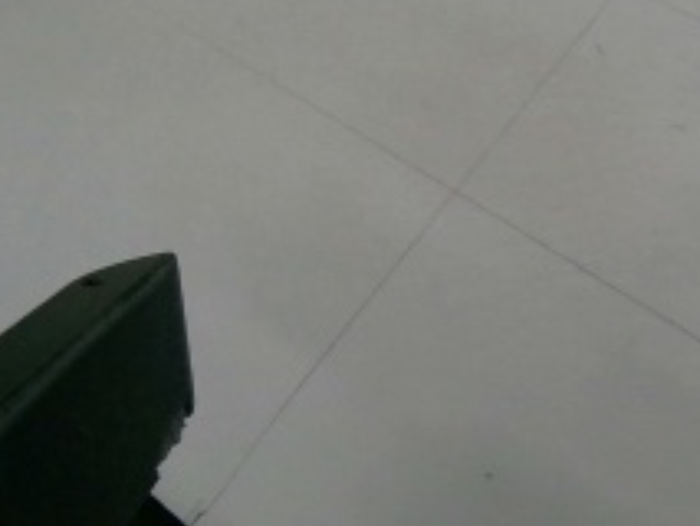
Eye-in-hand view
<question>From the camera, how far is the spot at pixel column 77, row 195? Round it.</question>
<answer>23 centimetres.</answer>
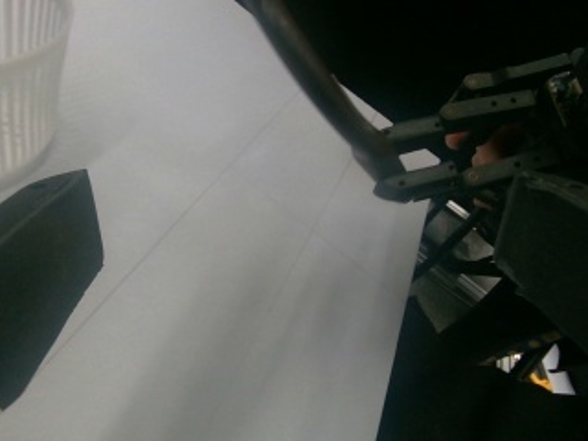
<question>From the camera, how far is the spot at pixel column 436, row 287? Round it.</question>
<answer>144 centimetres.</answer>
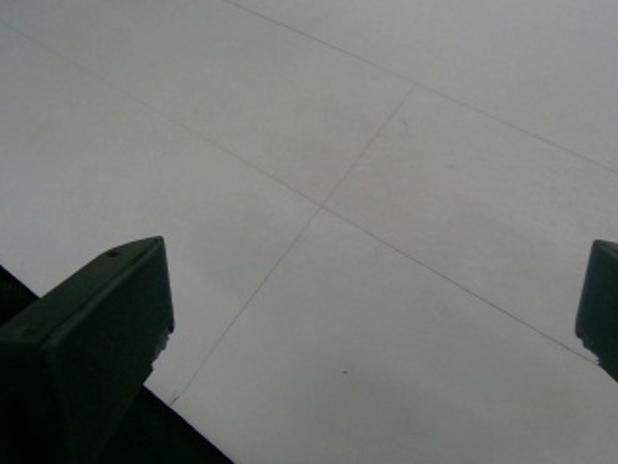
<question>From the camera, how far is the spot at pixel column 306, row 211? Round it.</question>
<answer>21 centimetres.</answer>
